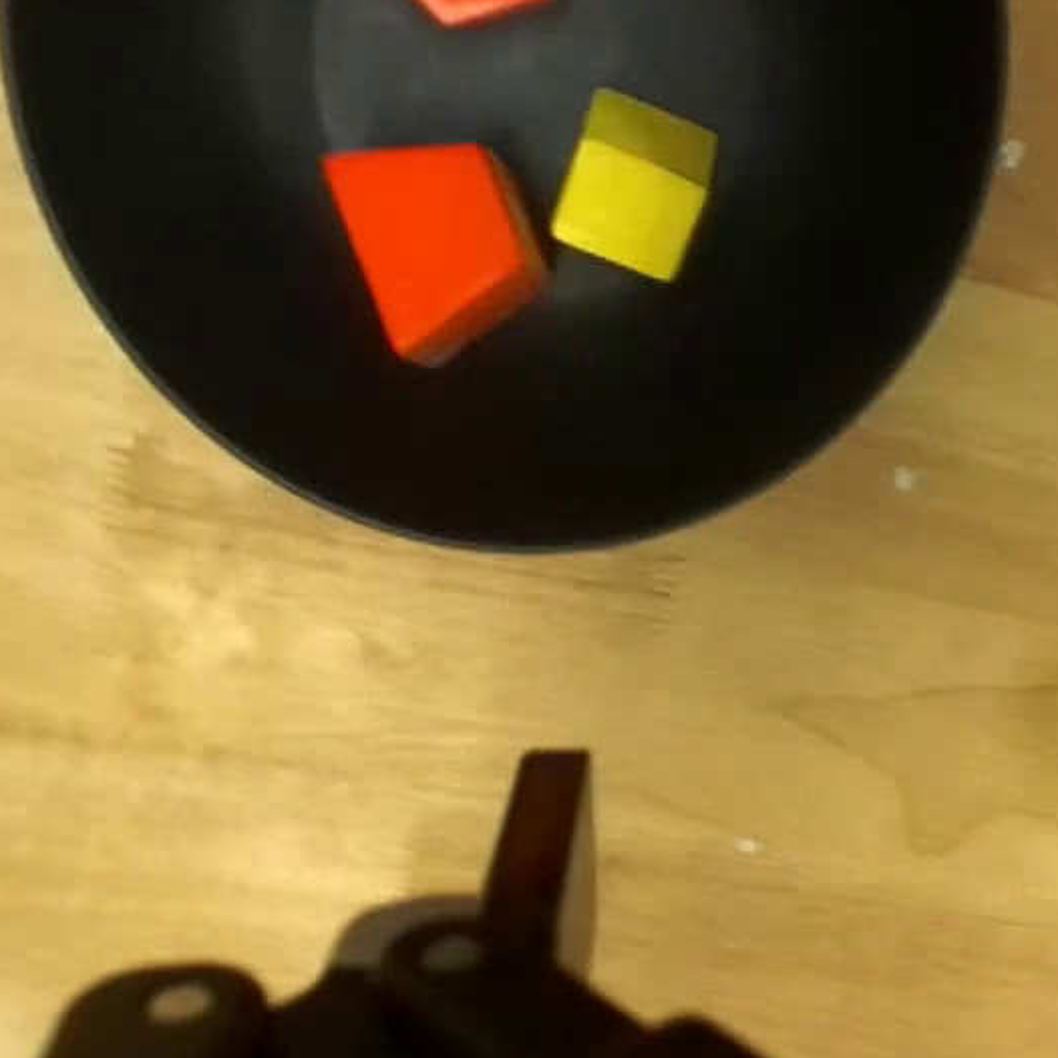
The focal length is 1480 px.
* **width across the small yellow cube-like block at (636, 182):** 28 mm
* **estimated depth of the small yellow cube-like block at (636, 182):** 306 mm
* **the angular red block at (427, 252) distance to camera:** 287 mm
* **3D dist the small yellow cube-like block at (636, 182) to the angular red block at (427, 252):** 48 mm
